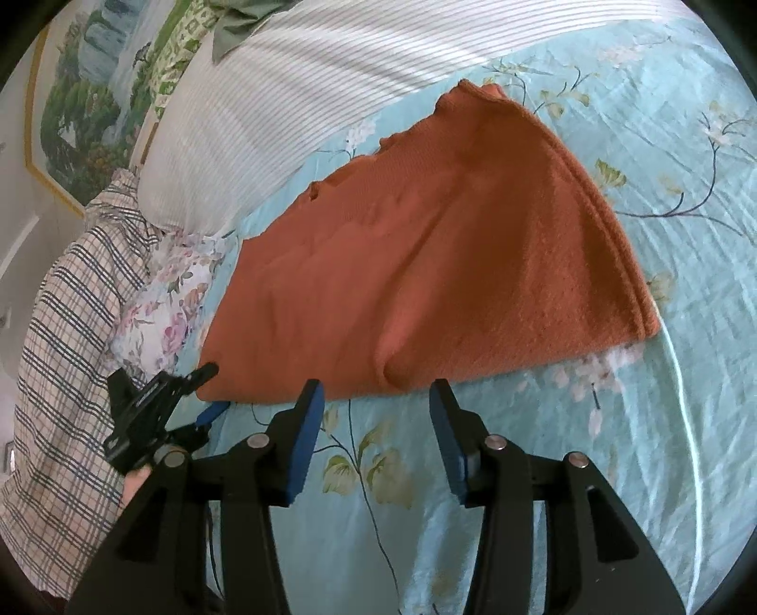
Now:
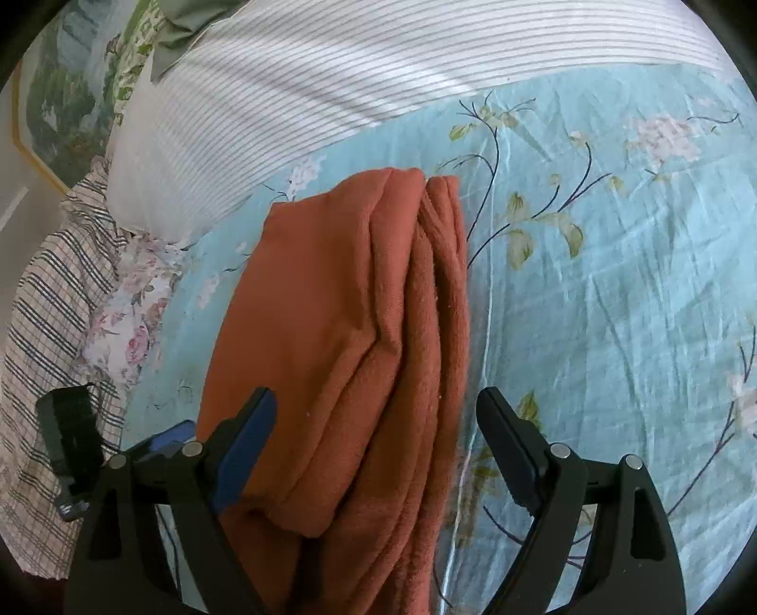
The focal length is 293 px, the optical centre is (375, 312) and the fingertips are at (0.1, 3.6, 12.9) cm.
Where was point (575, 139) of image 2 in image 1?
[567, 66]
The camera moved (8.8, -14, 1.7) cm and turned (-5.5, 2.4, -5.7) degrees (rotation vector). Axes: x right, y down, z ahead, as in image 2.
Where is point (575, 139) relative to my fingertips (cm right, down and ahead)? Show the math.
Match in image 1: (567, 66)
Lens distortion: too large to triangulate
Estimated depth ≈ 14.2 cm
Right of the camera ≈ 14.1 cm
Down from the camera ≈ -12.2 cm
Offset = (right, down, depth) − fingertips = (14.1, -12.2, 14.2) − (0.1, 3.6, 12.9) = (14.0, -15.8, 1.3) cm
Between the fingers? no
